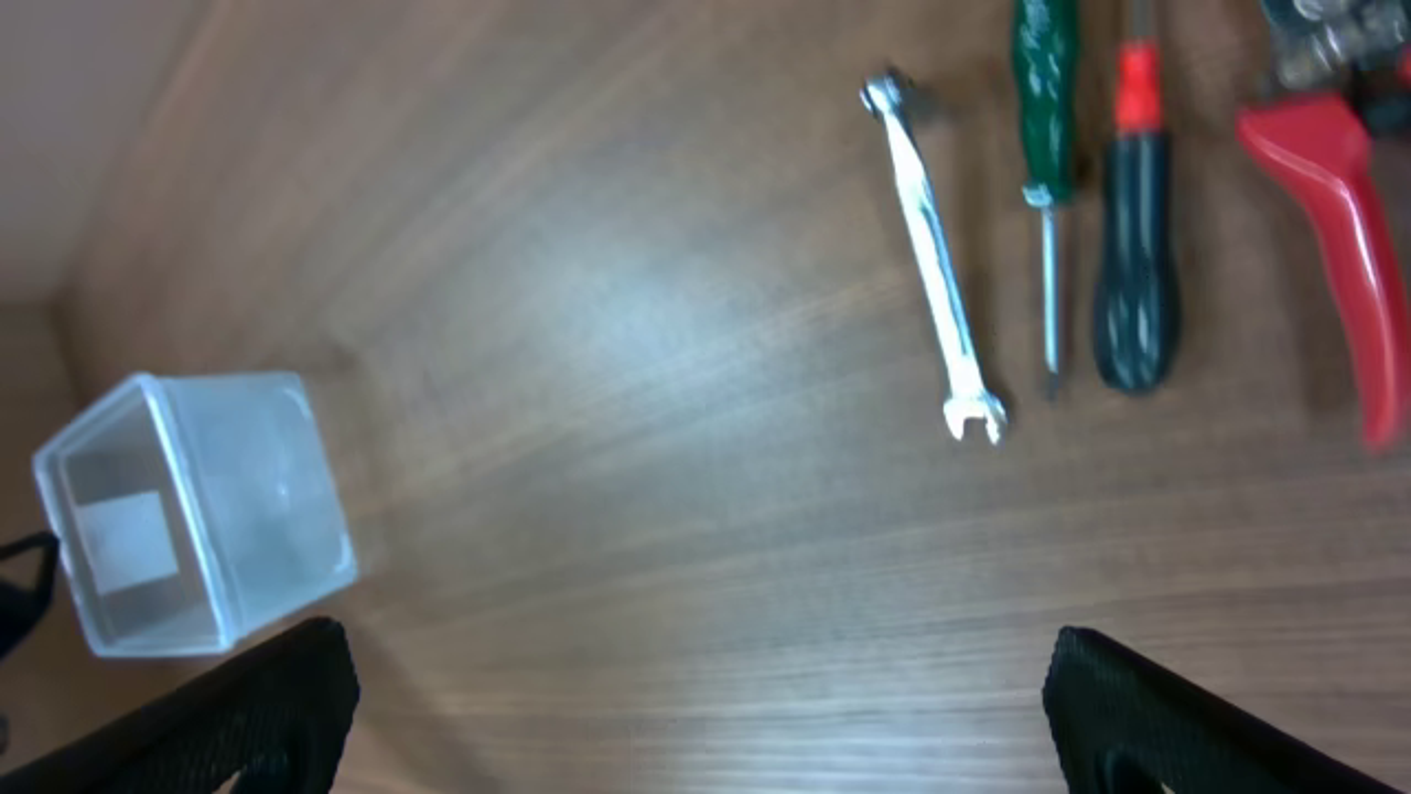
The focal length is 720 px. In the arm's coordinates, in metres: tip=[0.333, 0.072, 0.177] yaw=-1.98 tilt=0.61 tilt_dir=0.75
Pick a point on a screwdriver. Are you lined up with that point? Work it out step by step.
Screwdriver: pixel (1046, 144)
Where the gripper would land, going straight down: (992, 408)
Gap right in the picture ≈ 0.011 m
Gap up in the picture ≈ 0.086 m
Picture right, in the arm's axes = (cos(yaw), sin(yaw)) = (cos(-1.98), sin(-1.98)) = (-0.398, -0.917)
Picture up, in the arm's axes = (-sin(yaw), cos(yaw)) = (0.917, -0.398)
Move = gap right × picture right + gap up × picture up = 0.011 × (-0.398, -0.917) + 0.086 × (0.917, -0.398) = (0.074, -0.044) m
New position = tip + move = (0.333, 0.072) + (0.074, -0.044) = (0.407, 0.028) m
Distance to move = √(0.074² + (-0.044)²) = 0.086 m
Lined up (within 0.02 m)? 0.086 ≥ 0.02, so no
